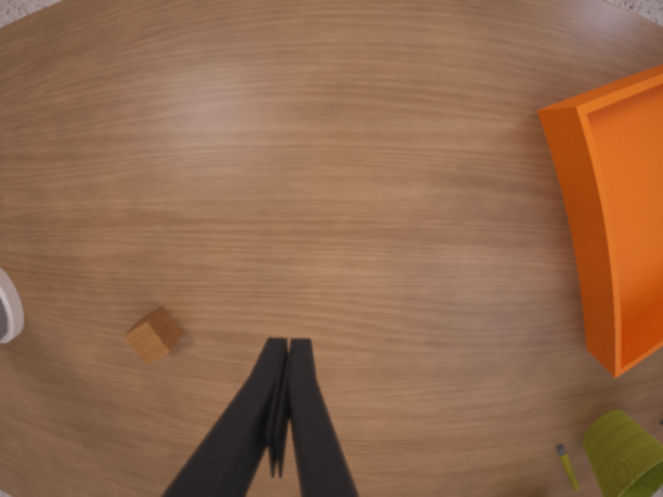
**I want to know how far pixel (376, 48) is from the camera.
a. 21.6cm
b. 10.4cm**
a

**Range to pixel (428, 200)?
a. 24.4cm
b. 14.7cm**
a

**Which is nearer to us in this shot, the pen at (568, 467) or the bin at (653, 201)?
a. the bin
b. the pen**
a

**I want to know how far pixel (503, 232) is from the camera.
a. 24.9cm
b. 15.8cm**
a

